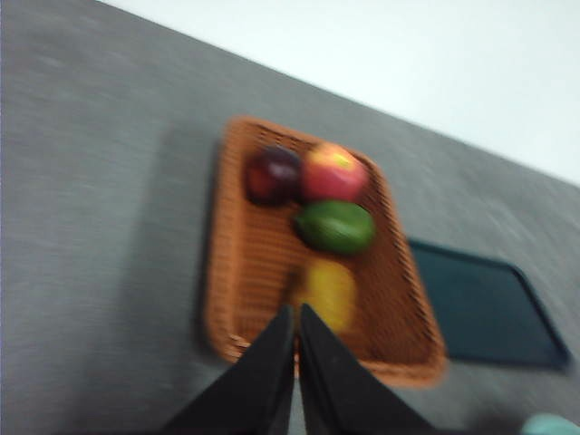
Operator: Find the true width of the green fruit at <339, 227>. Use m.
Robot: Probably around 0.051 meters.
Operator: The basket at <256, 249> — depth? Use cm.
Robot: The basket at <256, 249> sits about 39.3 centimeters away.
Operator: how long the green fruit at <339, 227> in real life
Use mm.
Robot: About 82 millimeters, I think.
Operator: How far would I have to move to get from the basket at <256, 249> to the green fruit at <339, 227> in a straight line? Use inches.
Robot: It comes to 3.2 inches.
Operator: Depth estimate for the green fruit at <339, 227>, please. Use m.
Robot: 0.398 meters from the camera.
